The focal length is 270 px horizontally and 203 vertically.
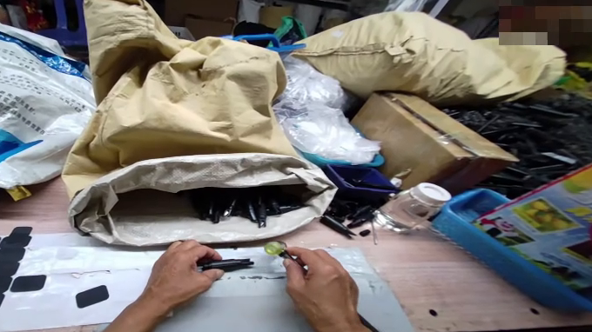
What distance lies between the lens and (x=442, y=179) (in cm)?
64.8

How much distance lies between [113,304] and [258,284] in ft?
0.676

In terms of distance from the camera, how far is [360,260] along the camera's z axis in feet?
1.660

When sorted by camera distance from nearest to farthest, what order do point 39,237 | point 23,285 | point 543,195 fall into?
point 23,285
point 39,237
point 543,195

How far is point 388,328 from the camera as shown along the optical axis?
41.4 centimetres

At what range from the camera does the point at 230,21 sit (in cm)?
302.8

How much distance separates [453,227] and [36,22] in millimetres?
3516

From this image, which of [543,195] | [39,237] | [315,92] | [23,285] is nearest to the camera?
[23,285]

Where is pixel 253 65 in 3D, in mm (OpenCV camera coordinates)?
(-68, -201, 433)

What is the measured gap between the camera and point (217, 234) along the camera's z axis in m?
0.422

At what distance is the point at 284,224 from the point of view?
0.486 m

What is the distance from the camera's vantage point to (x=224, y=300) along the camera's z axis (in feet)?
1.155

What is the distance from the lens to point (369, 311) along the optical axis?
1.393 feet

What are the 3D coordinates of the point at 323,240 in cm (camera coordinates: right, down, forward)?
(4.8, 18.4, 52.5)

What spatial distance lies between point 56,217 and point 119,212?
0.111 meters

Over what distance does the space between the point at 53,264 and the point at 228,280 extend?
0.259 m

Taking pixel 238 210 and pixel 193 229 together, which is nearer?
pixel 193 229

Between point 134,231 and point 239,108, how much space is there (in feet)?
1.014

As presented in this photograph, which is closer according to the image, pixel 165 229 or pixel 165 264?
pixel 165 264

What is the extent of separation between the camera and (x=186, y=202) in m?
0.484

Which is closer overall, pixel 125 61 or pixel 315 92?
pixel 125 61

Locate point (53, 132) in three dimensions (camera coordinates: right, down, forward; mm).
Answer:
(-498, -99, 470)

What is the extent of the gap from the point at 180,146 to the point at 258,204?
202 millimetres
